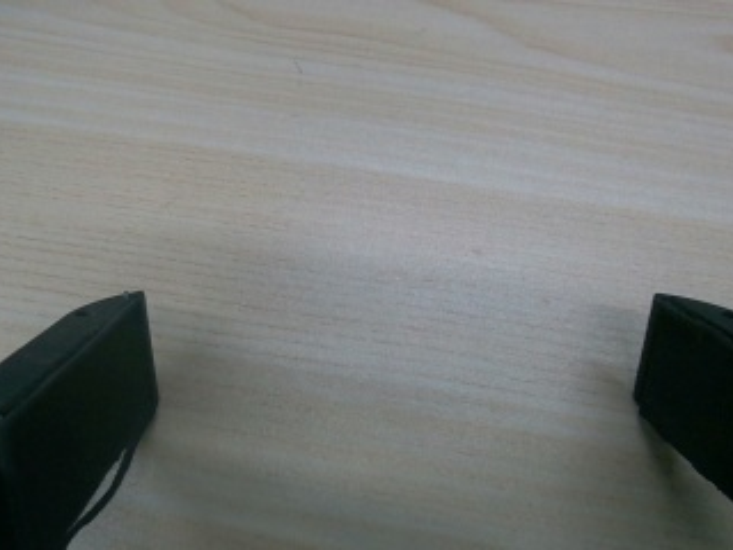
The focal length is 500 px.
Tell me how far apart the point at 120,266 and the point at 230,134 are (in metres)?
0.04

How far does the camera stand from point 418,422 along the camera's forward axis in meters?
0.10

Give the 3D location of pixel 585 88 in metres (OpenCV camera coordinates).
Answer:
(0.060, -0.051, 0.138)

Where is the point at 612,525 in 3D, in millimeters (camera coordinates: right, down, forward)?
(44, 45, 90)

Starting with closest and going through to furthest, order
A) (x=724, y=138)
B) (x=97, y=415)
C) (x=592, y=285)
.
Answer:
(x=97, y=415)
(x=592, y=285)
(x=724, y=138)

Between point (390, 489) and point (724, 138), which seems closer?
point (390, 489)

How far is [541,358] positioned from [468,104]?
0.07 meters

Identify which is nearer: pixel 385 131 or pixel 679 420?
pixel 679 420

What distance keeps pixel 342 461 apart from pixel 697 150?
0.383ft

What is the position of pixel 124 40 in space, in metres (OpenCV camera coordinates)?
(-0.070, -0.068, 0.141)

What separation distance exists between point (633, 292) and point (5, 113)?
0.529ft

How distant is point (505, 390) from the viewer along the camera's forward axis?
0.10 m

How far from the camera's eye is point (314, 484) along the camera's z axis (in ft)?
0.30

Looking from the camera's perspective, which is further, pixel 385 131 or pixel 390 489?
pixel 385 131

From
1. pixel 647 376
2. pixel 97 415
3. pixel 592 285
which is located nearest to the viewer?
pixel 97 415

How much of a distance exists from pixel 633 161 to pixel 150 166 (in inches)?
4.75

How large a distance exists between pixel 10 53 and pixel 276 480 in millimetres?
139

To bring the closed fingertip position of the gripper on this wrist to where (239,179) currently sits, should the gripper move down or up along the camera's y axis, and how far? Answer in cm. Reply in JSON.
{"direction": "up", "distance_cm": 3.0}

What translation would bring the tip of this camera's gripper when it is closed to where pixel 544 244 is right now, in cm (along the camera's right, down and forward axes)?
(3.6, -1.4, 0.3)

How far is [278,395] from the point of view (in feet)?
0.32

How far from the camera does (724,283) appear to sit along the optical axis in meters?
0.11

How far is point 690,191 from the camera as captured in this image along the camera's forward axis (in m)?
0.12

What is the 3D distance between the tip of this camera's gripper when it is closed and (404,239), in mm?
15

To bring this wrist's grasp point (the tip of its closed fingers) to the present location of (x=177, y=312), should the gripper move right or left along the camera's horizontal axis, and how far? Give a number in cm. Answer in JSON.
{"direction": "left", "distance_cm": 4.5}

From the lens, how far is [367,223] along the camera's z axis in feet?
0.38

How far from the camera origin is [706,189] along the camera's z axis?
12.3 cm

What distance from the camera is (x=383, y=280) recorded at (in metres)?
0.11
